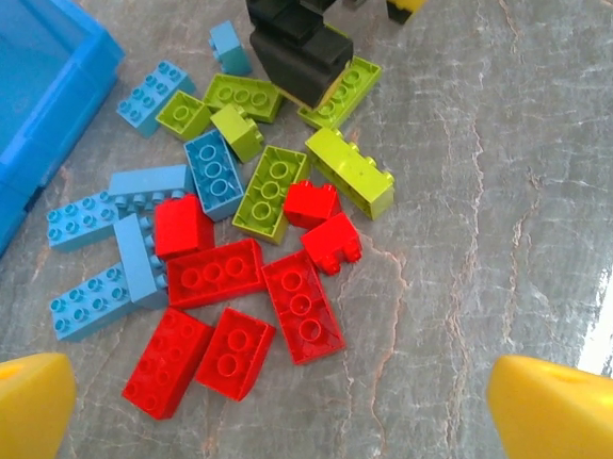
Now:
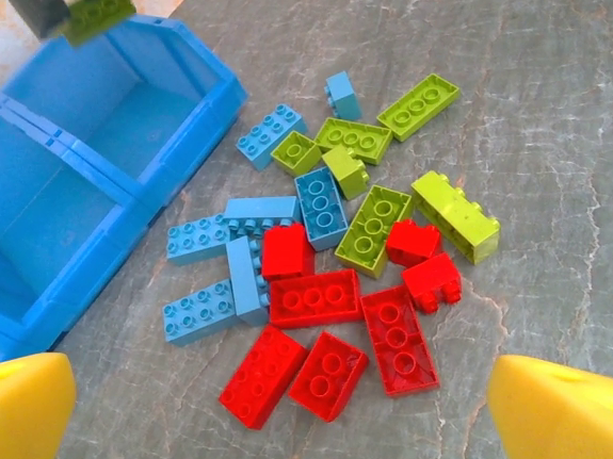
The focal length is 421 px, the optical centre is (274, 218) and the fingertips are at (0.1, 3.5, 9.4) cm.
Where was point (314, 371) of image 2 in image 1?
[220, 351]
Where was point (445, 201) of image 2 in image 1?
[339, 158]
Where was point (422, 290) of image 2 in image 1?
[323, 253]
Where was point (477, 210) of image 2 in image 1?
[371, 165]
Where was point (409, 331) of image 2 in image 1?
[313, 297]
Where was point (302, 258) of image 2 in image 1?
[197, 232]
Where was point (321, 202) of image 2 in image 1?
[214, 169]
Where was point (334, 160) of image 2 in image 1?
[223, 121]
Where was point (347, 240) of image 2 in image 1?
[243, 207]
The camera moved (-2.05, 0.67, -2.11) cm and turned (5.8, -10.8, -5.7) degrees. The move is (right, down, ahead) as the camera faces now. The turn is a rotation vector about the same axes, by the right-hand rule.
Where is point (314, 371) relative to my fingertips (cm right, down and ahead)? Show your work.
Match in image 1: (220, 351)
Lens distortion: small
Corrected for the turn = (220, 351) rotated by (-5.8, 10.8, 5.7) degrees = (284, 396)
Shift in x = 284 - 314 = -30 px
Pixels from centre = 284 - 274 = 10 px
Depth = (focal length × move right - pixels from centre × move ahead) / shift = (421 × (-2.05) - 10 × (-2.11)) / (-30) = (-863.05 - (-21.1)) / (-30) = -841.95 / (-30) = 28.1 cm
Right of the camera = (x - centre x) × depth / focal length = (314 - 274) × 28.1 / 421 = 2.7 cm
Down from the camera = (y - centre y) × depth / focal length = (371 - 218) × 28.1 / 421 = 10.2 cm
From the fingertips = (right, down, depth) - fingertips = (2.7, 10.2, 28.1) - (0.1, 3.5, 9.4) = (2.6, 6.7, 18.7) cm
If I closed now, would that point be between the fingertips? no
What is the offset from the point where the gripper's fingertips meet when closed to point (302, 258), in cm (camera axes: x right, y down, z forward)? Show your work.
Match in image 1: (197, 232)
Lens distortion: small
Corrected for the turn = (197, 232) rotated by (-5.8, 10.8, 5.7) degrees = (274, 271)
Shift in x = 274 - 302 = -28 px
Pixels from centre = 274 - 274 = 0 px
Depth = (focal length × move right - pixels from centre × move ahead) / shift = (421 × (-2.05) - 0 × (-2.11)) / (-28) = (-863.05 - 0) / (-28) = -863.05 / (-28) = 30.8 cm
Right of the camera = (x - centre x) × depth / focal length = (302 - 274) × 30.8 / 421 = 2.0 cm
Down from the camera = (y - centre y) × depth / focal length = (258 - 218) × 30.8 / 421 = 2.9 cm
From the fingertips = (right, down, depth) - fingertips = (2.0, 2.9, 30.8) - (0.1, 3.5, 9.4) = (1.9, -0.6, 21.4) cm
If I closed now, would that point be between the fingertips? no
